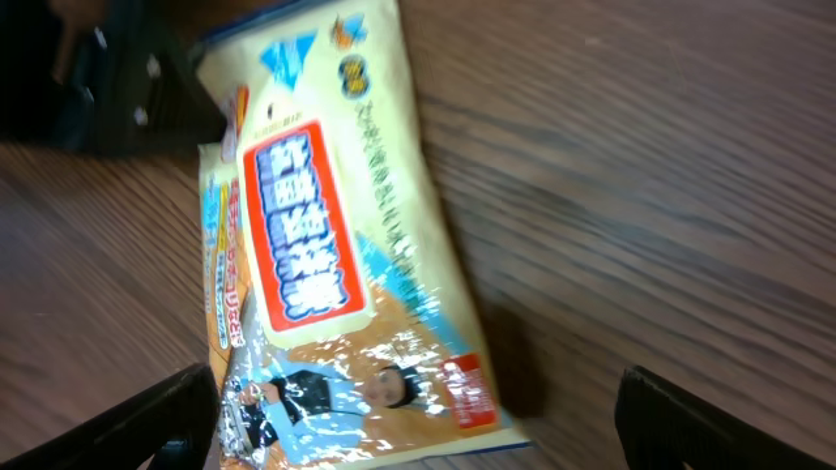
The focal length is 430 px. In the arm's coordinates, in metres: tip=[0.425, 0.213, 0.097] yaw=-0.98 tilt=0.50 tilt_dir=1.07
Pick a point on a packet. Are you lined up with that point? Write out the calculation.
Packet: at (349, 360)
Going straight down, the gripper lands at: (460, 324)
Offset right in the picture ≈ -0.046 m
Offset up in the picture ≈ -0.018 m
Picture right, in the arm's axes = (cos(yaw), sin(yaw)) = (cos(-0.98), sin(-0.98)) = (0.557, -0.830)
Picture up, in the arm's axes = (-sin(yaw), cos(yaw)) = (0.830, 0.557)
Move = offset right × picture right + offset up × picture up = -0.046 × (0.557, -0.830) + (-0.018) × (0.830, 0.557) = (-0.041, 0.028) m
New position = tip + move = (0.425, 0.213) + (-0.041, 0.028) = (0.384, 0.241) m
Length of the move = √((-0.041)² + 0.028²) = 0.050 m
Lined up (within 0.02 m)? 0.050 ≥ 0.02, so no
